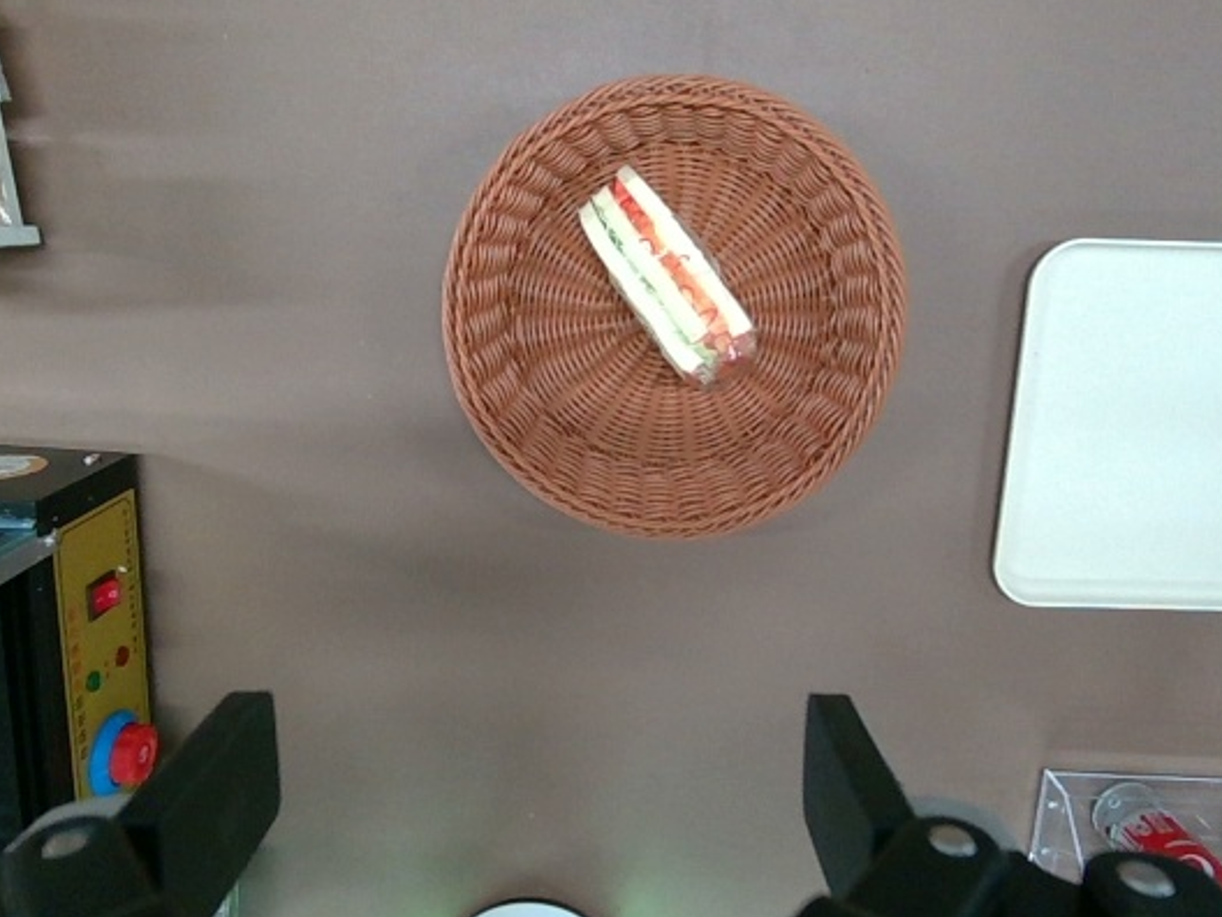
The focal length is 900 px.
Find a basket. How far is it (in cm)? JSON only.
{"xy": [794, 408], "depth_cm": 62.3}
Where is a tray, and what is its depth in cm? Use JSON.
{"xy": [1188, 431], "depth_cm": 64.0}
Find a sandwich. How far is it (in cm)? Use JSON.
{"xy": [667, 281], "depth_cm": 52.2}
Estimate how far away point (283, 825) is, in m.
0.721
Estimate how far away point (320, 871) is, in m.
0.730
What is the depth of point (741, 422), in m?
0.631
